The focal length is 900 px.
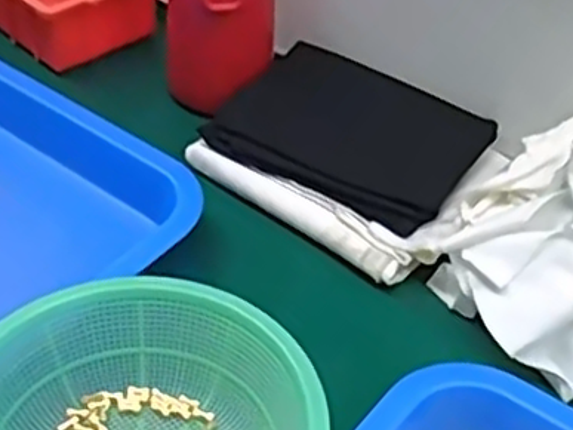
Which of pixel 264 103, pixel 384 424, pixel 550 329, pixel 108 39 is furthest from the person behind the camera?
pixel 108 39

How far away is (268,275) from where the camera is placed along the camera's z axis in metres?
0.516

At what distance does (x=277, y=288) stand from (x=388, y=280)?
63mm

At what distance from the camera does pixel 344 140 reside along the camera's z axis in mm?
571

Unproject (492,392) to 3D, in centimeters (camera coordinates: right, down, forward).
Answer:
(9.7, 8.4, 42.2)

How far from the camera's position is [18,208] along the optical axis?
53.9 centimetres

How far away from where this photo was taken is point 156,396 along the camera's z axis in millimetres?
439

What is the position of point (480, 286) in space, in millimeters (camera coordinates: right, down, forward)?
(103, 38, 475)

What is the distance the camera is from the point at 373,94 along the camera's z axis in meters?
0.591

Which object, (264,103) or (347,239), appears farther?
(264,103)

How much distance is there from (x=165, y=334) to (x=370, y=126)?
0.211 m

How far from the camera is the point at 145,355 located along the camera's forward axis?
1.455 feet

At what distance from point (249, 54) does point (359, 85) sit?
3.10 inches

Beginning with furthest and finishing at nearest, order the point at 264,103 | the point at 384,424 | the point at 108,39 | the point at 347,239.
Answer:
the point at 108,39, the point at 264,103, the point at 347,239, the point at 384,424

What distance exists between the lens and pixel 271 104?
59.3 centimetres

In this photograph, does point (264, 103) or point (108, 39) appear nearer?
point (264, 103)

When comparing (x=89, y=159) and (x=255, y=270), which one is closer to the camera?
(x=255, y=270)

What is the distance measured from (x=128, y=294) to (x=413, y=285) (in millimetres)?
172

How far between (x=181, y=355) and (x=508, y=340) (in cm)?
16.7

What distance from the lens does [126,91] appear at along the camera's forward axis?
27.88 inches

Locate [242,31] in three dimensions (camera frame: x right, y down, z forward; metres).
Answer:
(-0.029, -0.120, 0.598)

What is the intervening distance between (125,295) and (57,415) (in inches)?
2.64

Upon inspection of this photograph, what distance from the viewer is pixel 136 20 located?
0.670m
